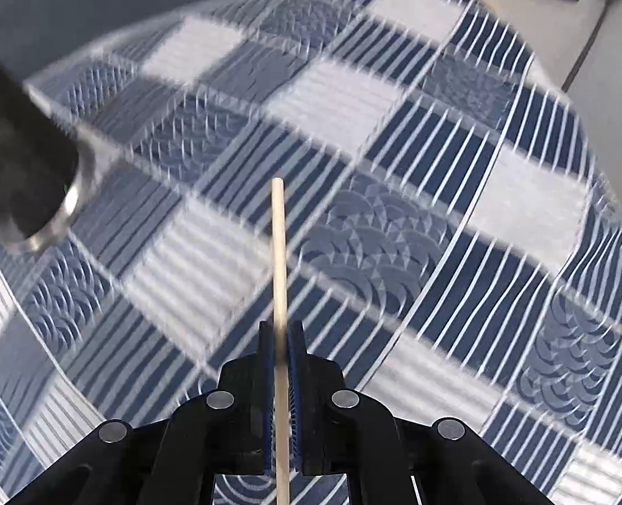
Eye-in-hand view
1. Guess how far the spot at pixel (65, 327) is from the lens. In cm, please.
18.5 cm
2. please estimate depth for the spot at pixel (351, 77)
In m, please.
0.232 m
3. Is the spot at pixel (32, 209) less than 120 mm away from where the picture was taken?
no
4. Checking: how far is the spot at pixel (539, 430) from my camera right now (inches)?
5.7 in
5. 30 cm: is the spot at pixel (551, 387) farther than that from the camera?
no
